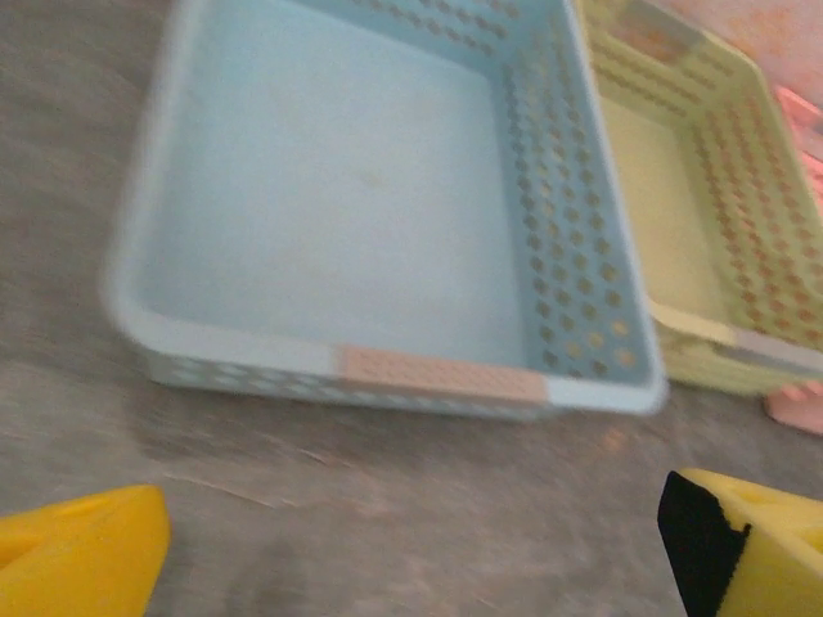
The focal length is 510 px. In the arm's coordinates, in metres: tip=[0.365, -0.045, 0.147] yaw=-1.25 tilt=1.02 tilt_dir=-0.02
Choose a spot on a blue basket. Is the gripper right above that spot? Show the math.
Blue basket: pixel (376, 219)
Where the gripper would land: (258, 538)
Gap right in the image ~ 0.044 m
Gap up in the image ~ 0.167 m
Image right, in the arm's axes = (cos(yaw), sin(yaw)) = (cos(-1.25), sin(-1.25)) = (0.315, -0.949)
Image up, in the arm's axes = (-sin(yaw), cos(yaw)) = (0.949, 0.315)
Move = gap right * image right + gap up * image up = 0.044 * (0.315, -0.949) + 0.167 * (0.949, 0.315) = (0.172, 0.011) m
Target = tip + move = (0.365, -0.045) + (0.172, 0.011) = (0.537, -0.034) m
Distance to move = sqrt(0.172**2 + 0.011**2) = 0.172 m
Lined up (within 0.02 m)? 0.172 >= 0.02, so no
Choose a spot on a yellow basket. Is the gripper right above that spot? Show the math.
Yellow basket: pixel (727, 230)
Where the gripper would land: (258, 538)
Gap right in the image ~ 0.346 m
Gap up in the image ~ 0.237 m
Image right, in the arm's axes = (cos(yaw), sin(yaw)) = (cos(-1.25), sin(-1.25)) = (0.315, -0.949)
Image up, in the arm's axes = (-sin(yaw), cos(yaw)) = (0.949, 0.315)
Move = gap right * image right + gap up * image up = 0.346 * (0.315, -0.949) + 0.237 * (0.949, 0.315) = (0.334, -0.254) m
Target = tip + move = (0.365, -0.045) + (0.334, -0.254) = (0.699, -0.299) m
Distance to move = sqrt(0.334**2 + (-0.254)**2) = 0.420 m
Lined up (within 0.02 m)? 0.420 >= 0.02, so no
